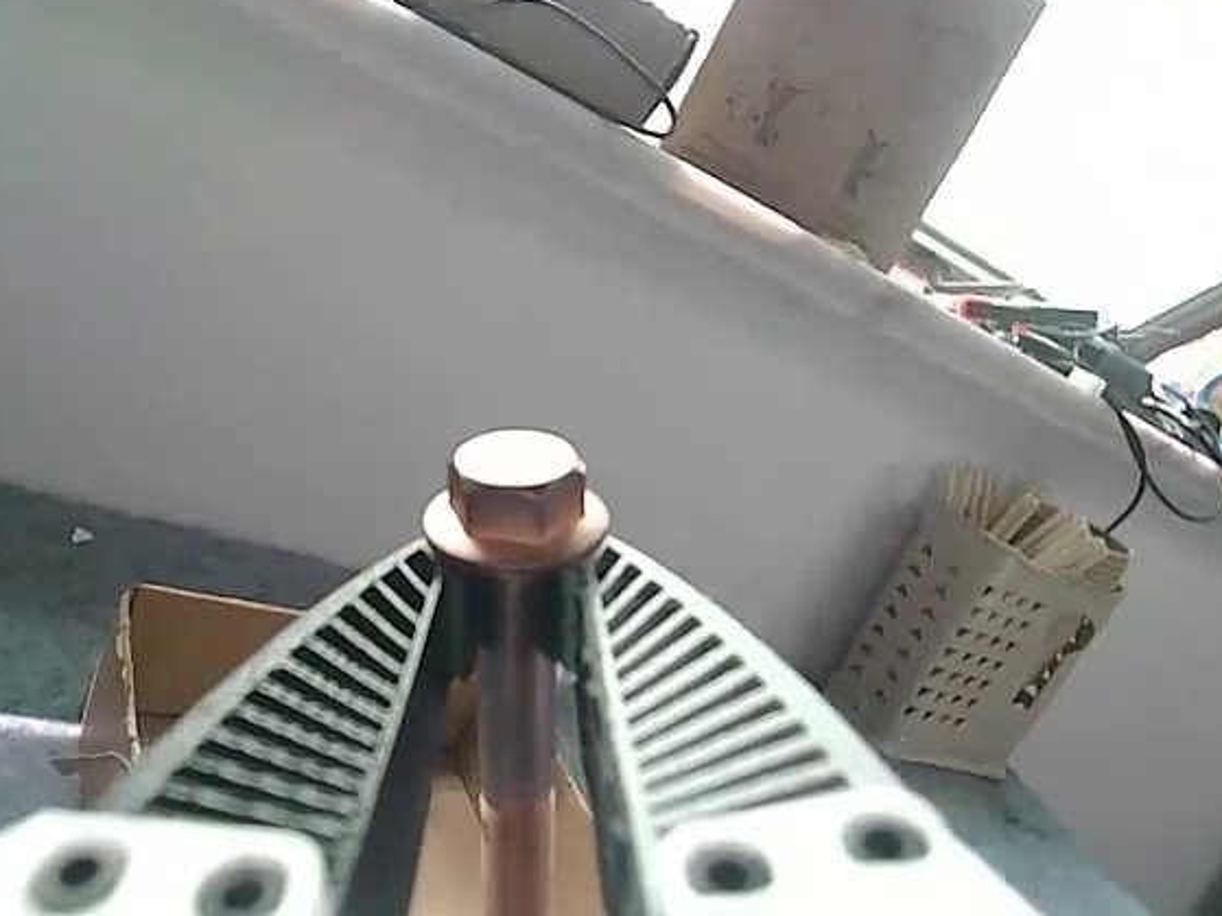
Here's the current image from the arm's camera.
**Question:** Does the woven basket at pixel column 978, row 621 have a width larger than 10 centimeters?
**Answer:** yes

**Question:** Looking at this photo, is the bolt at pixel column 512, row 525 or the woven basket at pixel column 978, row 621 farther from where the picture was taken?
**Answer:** the woven basket

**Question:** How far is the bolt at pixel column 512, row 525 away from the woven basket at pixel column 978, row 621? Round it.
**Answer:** roughly 58 centimeters

